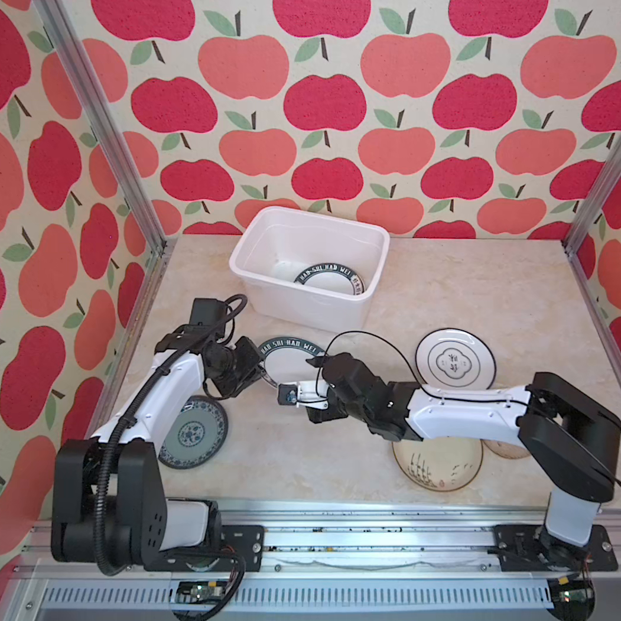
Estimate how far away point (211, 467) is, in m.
0.845
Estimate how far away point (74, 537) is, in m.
0.425
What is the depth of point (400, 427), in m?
0.635
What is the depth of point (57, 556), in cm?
42.3
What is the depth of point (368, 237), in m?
1.043
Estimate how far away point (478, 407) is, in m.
0.542
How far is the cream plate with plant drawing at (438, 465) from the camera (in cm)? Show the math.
Real size ≈ 16.2 cm
Opposite edges: (396, 465), (480, 465)
Size in the image = 480 - 396 = 84 px
Focal length ≈ 430 px
Distance from the camera = focal length * real size / size in the image = 430 * 16.2 / 84 = 82.9 cm
